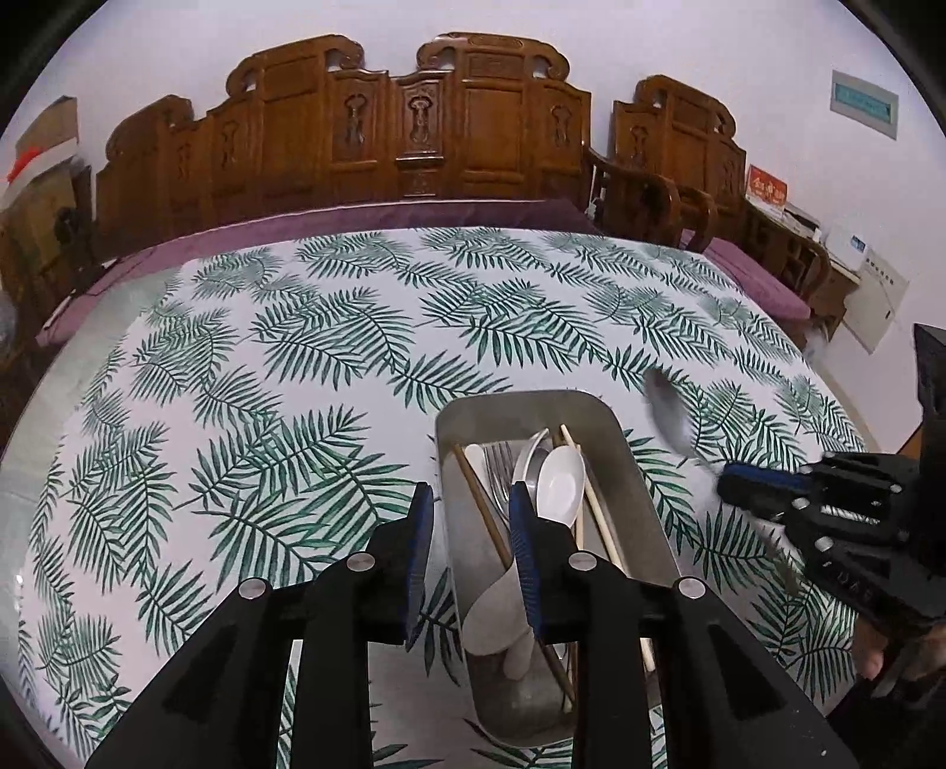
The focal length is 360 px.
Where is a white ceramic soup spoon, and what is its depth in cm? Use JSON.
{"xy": [562, 482], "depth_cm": 23.9}
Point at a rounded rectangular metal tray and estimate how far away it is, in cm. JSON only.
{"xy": [627, 474], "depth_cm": 21.9}
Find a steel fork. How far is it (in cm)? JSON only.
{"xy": [497, 468], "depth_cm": 26.4}
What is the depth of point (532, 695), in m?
0.16
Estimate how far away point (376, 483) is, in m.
0.25
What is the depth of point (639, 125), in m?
0.97
